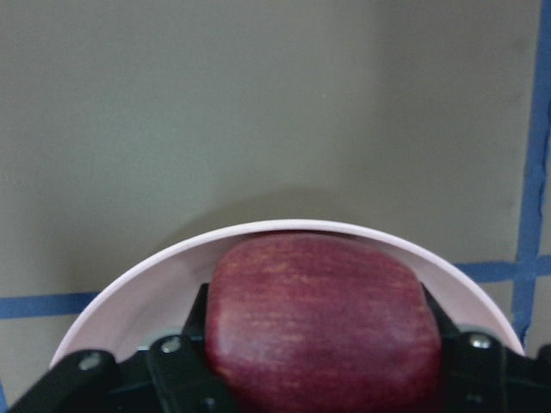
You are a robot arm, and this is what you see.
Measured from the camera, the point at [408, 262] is 5.8 inches away.
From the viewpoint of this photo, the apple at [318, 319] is 4.4 inches away.
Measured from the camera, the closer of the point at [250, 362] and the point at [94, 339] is the point at [250, 362].
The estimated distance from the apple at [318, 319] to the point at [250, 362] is 0.9 inches.
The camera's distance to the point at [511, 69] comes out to 6.1 inches.
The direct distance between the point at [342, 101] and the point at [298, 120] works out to 0.7 inches.
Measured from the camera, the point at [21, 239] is 6.5 inches away.
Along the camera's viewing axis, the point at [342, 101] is 6.1 inches out.
